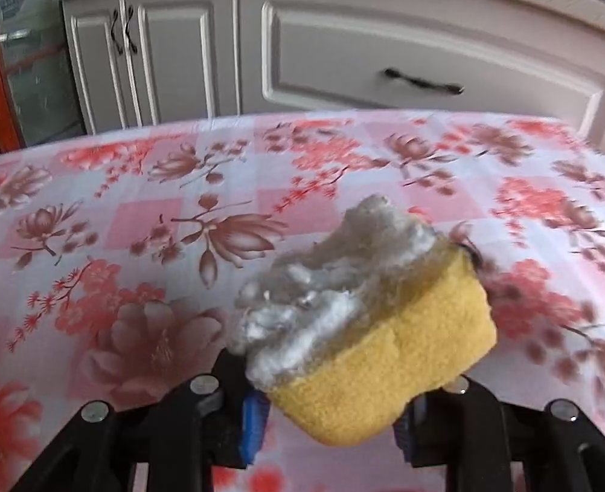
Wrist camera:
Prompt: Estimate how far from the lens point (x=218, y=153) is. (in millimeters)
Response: 326 millimeters

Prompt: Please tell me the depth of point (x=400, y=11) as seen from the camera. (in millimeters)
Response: 474 millimeters

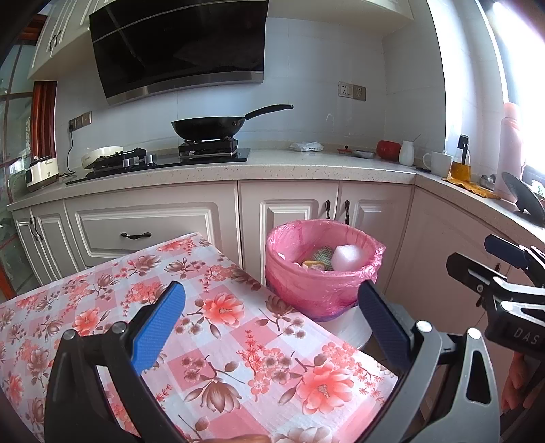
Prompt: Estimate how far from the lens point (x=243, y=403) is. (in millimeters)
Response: 189 millimeters

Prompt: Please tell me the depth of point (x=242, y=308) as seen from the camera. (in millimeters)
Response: 350 millimeters

